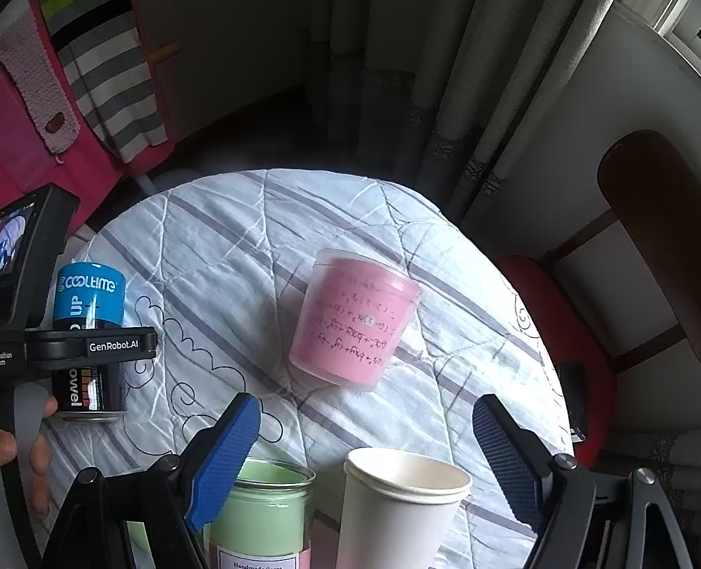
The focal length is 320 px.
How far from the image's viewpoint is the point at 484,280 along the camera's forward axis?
234 mm

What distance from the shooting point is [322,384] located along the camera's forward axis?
202 millimetres

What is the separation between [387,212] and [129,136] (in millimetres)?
812

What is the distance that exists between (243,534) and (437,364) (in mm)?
165

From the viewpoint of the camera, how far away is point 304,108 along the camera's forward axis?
120.0 centimetres

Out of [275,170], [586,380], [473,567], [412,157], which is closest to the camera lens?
[473,567]

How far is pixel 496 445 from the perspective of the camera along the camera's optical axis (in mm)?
85

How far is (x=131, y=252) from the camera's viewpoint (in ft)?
0.767

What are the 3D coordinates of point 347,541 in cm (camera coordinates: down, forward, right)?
(13.9, 13.1, -0.4)

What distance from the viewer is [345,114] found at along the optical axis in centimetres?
97.4

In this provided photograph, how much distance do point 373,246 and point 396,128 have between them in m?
0.793

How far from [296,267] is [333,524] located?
186mm

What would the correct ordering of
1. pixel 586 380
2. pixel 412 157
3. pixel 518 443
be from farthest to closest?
pixel 412 157
pixel 586 380
pixel 518 443

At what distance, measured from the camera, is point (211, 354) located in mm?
206

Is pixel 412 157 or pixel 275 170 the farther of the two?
pixel 412 157

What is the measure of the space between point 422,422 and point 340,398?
0.058 meters

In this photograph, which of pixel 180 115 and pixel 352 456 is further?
pixel 180 115

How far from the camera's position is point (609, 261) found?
0.477m

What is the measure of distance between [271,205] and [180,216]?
84 millimetres

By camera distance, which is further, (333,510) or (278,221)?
(278,221)

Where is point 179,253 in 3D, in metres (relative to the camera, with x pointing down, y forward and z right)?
(-0.028, 0.234, -0.141)

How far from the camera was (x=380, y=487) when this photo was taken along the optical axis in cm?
12.5

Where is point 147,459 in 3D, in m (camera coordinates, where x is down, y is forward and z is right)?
(0.125, 0.174, -0.155)
